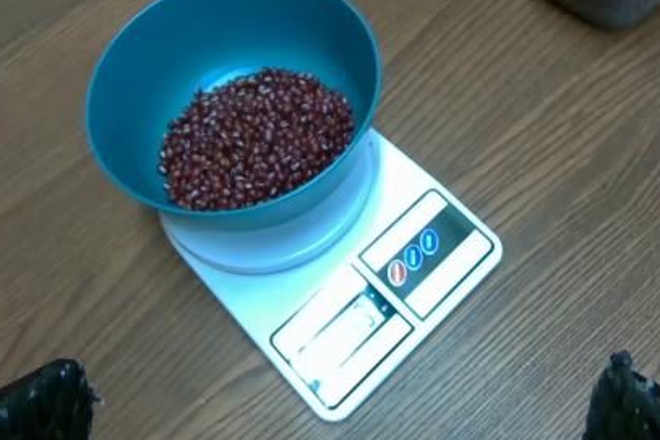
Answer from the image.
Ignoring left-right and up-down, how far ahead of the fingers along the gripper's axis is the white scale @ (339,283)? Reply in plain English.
About 196 millimeters along the axis.

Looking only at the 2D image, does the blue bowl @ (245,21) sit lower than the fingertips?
No.

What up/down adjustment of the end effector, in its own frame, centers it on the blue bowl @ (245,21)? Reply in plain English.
27 millimeters up in the tool frame.

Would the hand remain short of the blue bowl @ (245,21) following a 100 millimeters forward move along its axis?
Yes

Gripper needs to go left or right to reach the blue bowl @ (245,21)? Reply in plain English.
Hmm, left.

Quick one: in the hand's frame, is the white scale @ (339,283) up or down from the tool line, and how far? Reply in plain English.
Move 112 millimeters down.

